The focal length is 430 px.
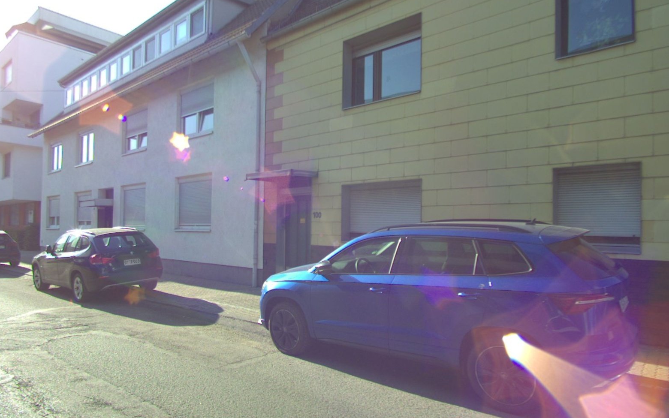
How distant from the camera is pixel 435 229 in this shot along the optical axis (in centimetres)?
760

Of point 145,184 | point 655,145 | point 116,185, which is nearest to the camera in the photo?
point 655,145

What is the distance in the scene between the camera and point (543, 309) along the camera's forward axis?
3.66m

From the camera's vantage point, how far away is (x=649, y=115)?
19.4 ft

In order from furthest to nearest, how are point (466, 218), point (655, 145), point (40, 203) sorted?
point (40, 203) > point (466, 218) > point (655, 145)

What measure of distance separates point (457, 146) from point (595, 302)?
167 inches

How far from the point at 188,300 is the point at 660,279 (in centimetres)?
938

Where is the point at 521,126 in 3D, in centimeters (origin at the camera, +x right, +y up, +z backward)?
(283, 122, -684)

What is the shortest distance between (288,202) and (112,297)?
14.1 feet

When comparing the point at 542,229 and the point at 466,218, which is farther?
the point at 466,218

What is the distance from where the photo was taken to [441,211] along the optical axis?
24.8ft

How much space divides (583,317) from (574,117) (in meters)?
3.89

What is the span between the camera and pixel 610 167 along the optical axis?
612 centimetres

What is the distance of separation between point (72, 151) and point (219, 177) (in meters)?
11.6

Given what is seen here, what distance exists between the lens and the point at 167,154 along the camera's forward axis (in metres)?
13.4

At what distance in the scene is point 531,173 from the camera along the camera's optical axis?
671 cm

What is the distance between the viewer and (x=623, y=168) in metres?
6.06

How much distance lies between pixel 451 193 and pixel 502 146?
1057 millimetres

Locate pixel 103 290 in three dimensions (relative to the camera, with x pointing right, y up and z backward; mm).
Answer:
(-4823, -1642, -8509)

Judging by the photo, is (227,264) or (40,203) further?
(40,203)

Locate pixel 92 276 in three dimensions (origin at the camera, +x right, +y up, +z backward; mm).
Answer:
(-5096, -1379, -8601)

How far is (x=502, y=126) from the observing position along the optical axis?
706 centimetres
